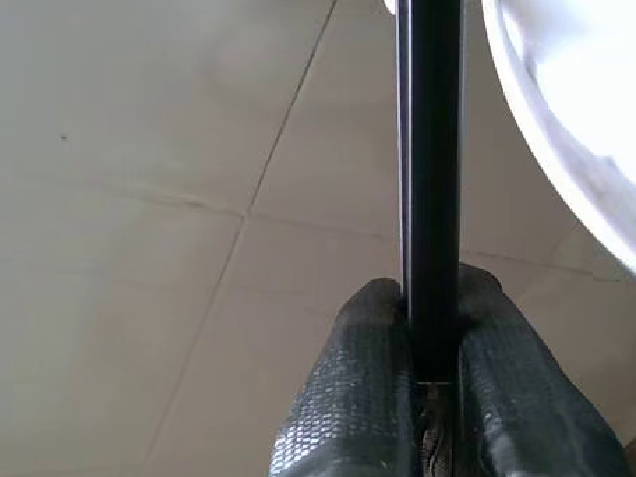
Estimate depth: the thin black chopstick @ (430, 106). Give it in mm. It's about 76 millimeters away.
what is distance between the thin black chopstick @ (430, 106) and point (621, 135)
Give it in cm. I get 6.2 centimeters.
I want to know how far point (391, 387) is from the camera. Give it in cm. The depth is 6.4 centimeters.
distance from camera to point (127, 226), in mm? About 261 millimeters.
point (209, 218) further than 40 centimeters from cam no
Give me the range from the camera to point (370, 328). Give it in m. 0.076 meters from the camera.
